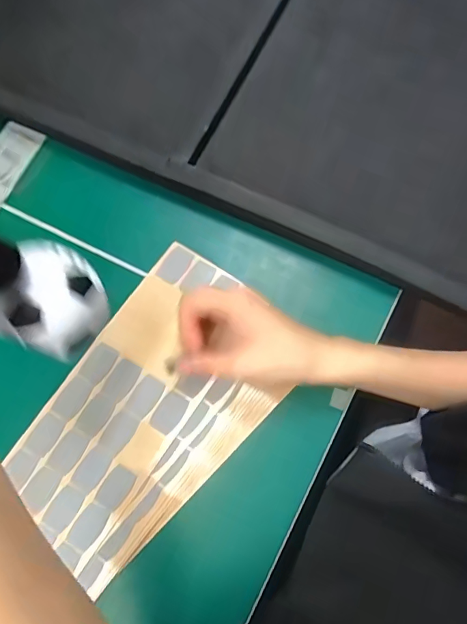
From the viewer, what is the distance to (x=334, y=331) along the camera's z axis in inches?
15.59

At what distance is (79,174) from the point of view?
427 millimetres

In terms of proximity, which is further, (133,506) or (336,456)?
(336,456)

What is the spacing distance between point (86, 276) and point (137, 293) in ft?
0.37

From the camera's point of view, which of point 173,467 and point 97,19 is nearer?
point 173,467

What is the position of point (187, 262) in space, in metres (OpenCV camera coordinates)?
(-0.036, -0.039, 0.382)

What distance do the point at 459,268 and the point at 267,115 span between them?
219 millimetres

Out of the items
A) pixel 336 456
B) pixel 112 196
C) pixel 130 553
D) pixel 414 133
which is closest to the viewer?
pixel 130 553

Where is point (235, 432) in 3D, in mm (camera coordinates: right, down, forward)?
(3, 95, 345)

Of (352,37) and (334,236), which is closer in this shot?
(334,236)

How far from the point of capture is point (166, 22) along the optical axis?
0.44 meters

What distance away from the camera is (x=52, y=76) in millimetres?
431

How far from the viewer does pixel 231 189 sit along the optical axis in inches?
14.72

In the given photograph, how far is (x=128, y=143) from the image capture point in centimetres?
40.0

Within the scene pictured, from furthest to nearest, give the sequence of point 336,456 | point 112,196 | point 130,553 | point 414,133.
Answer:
point 336,456 > point 112,196 > point 414,133 > point 130,553

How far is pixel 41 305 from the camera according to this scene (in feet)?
0.79

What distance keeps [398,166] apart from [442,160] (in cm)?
3.5

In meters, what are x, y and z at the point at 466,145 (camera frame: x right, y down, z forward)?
(0.191, -0.134, 0.361)

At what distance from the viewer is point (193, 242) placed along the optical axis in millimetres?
404

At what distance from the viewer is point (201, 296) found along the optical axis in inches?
12.47

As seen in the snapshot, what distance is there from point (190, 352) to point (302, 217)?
13.9 centimetres

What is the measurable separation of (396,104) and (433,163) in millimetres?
62

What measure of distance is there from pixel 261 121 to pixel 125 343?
234 millimetres
